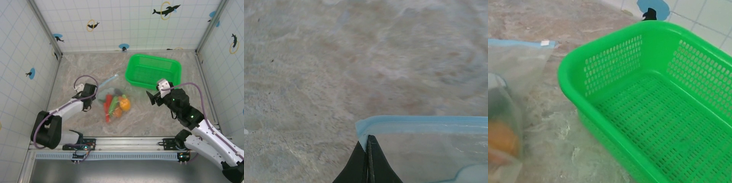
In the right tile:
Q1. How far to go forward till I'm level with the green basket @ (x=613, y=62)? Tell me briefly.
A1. Along the tool axis, the green basket @ (x=613, y=62) sits beyond the tool tip by 332 millimeters.

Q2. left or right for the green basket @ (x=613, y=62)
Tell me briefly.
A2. To center on the green basket @ (x=613, y=62), the arm must translate right.

